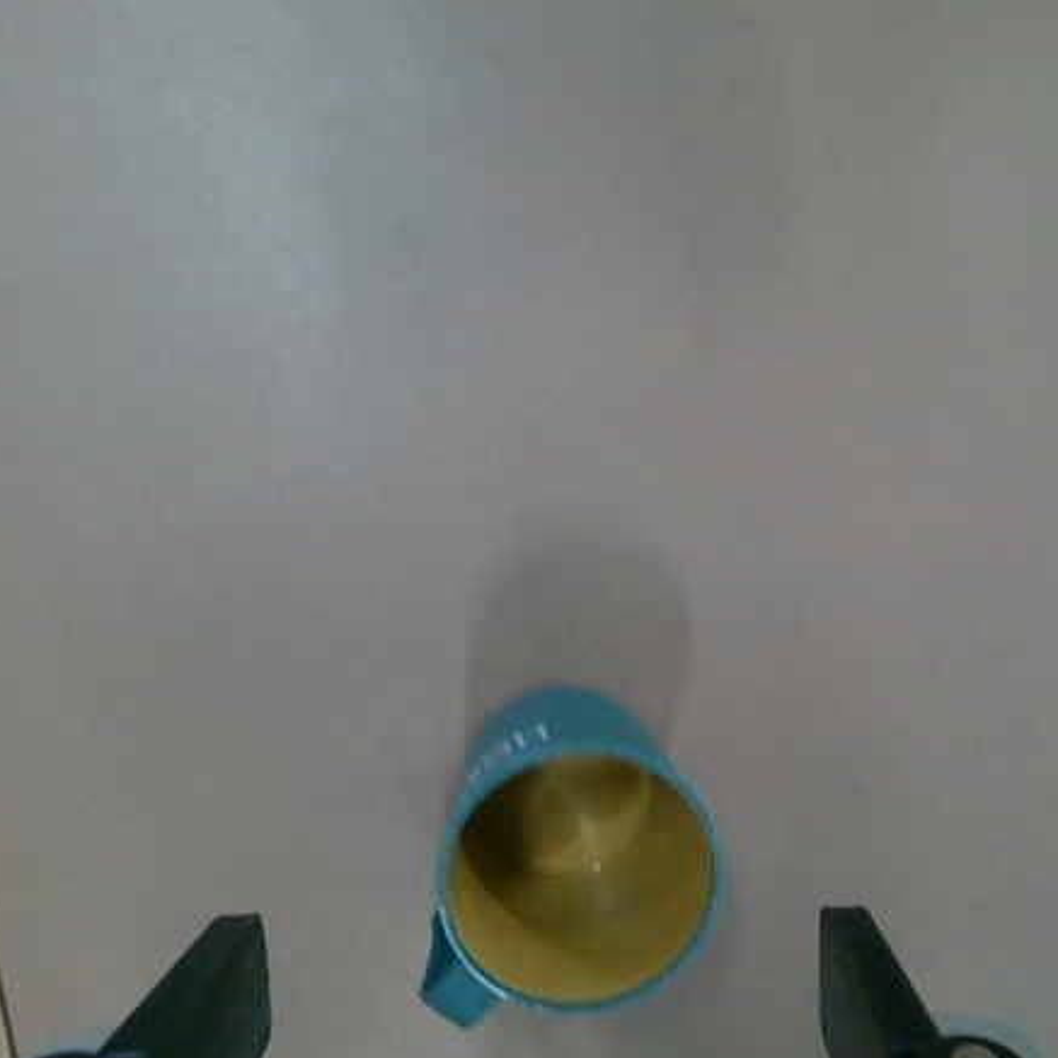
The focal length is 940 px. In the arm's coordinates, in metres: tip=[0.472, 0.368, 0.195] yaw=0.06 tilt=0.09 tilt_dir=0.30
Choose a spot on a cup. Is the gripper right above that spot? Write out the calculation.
Cup: at (579, 877)
Spot straight below the gripper: (531, 741)
Error right in the image ≈ 0.018 m
Error up in the image ≈ -0.068 m
Image right, in the arm's axes = (cos(yaw), sin(yaw)) = (cos(0.06), sin(0.06)) = (0.998, 0.060)
Image up, in the arm's axes = (-sin(yaw), cos(yaw)) = (-0.060, 0.998)
Move = error right · image right + error up · image up = 0.018 · (0.998, 0.060) + (-0.068) · (-0.060, 0.998) = (0.022, -0.067) m
Goal = tip + move = (0.472, 0.368) + (0.022, -0.067) = (0.494, 0.301) m
Length of the move = √(0.022² + (-0.067)²) = 0.071 m
Lined up (within 0.02 m)? 0.071 ≥ 0.02, so no
